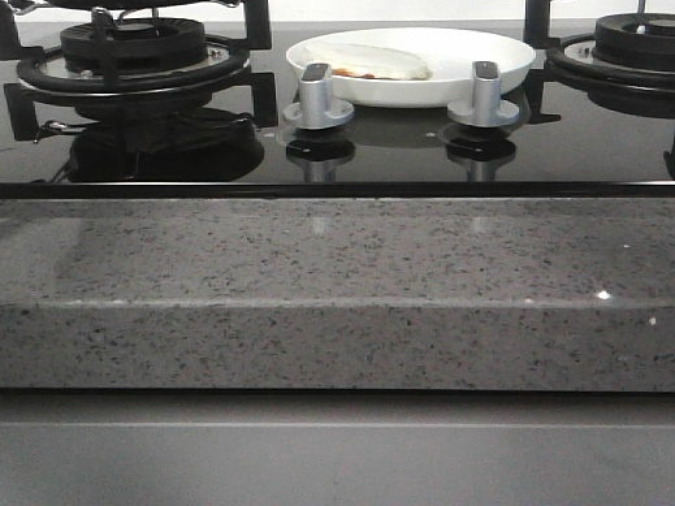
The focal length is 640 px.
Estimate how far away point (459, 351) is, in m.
0.239
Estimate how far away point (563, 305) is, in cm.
23.2
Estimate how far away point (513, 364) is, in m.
0.240
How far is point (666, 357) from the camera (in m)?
0.238
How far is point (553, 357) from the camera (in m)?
0.239
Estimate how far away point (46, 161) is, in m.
0.868
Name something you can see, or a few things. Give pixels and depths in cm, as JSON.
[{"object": "black glass gas cooktop", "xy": [396, 143], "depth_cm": 41.1}]
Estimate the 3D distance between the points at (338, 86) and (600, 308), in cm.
23.6
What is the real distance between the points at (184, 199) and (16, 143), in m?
0.681
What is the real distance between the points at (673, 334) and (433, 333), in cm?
8.7
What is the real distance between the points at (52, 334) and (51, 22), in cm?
68.3
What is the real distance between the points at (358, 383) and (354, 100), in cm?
21.3
